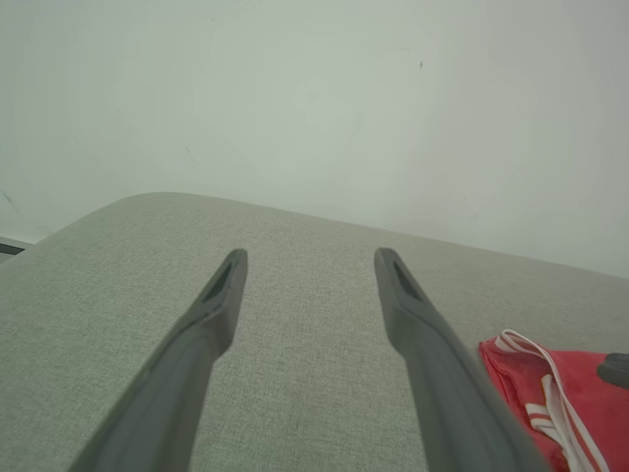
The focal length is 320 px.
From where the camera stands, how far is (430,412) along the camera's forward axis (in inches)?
2.49

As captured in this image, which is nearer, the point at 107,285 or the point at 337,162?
the point at 107,285

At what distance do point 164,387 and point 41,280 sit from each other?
31.1cm

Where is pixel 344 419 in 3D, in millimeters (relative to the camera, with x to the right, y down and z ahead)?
(20, 120, 200)

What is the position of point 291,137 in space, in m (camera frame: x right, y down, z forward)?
(-0.043, -0.183, 0.597)

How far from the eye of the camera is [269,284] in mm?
304

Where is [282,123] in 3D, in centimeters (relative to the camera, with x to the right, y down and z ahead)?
(-5.8, -20.7, 58.7)

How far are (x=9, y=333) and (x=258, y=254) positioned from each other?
0.22 m

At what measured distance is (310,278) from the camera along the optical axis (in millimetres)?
322

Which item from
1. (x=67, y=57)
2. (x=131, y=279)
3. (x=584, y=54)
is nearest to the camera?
(x=131, y=279)

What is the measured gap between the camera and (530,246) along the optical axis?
0.64 meters

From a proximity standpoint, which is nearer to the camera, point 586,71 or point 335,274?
point 335,274

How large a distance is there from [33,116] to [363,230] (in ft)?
2.33

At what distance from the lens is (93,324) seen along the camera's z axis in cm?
23.7

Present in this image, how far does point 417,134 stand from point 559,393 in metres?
0.47

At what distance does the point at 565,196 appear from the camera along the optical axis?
595mm

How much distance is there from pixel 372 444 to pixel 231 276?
163mm

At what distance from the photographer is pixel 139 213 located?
0.42 meters

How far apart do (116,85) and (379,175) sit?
1.720ft

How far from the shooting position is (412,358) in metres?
0.07

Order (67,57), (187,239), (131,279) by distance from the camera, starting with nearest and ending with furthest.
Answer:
(131,279)
(187,239)
(67,57)

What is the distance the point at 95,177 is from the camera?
66.6cm
